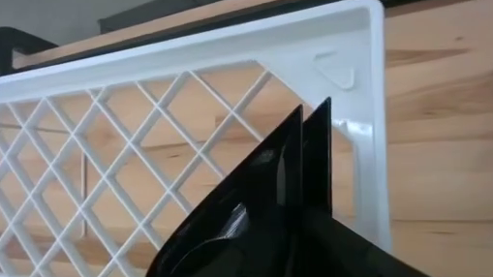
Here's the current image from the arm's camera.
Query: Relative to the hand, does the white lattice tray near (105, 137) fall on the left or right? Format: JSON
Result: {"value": "left"}
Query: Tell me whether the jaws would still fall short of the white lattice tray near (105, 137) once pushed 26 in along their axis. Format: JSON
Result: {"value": false}
